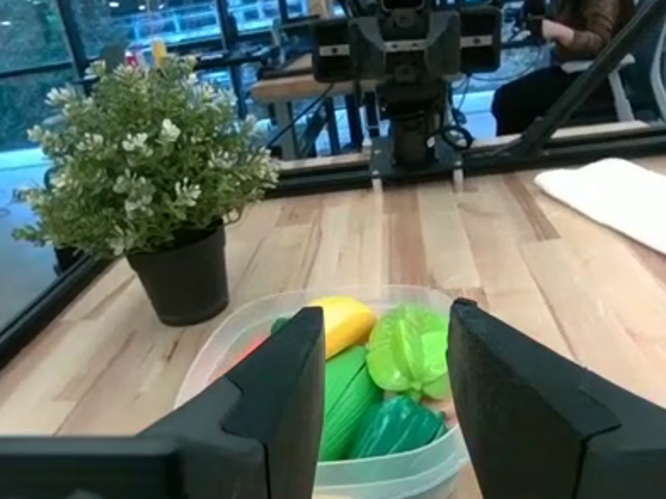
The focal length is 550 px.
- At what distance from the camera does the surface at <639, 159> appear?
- About 71.7 cm from the camera.
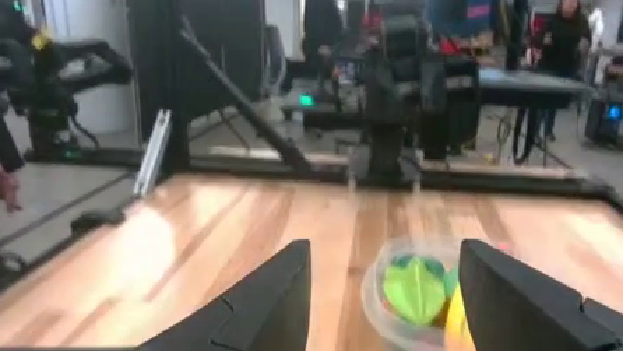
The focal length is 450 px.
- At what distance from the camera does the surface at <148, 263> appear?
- About 50.4 cm from the camera.
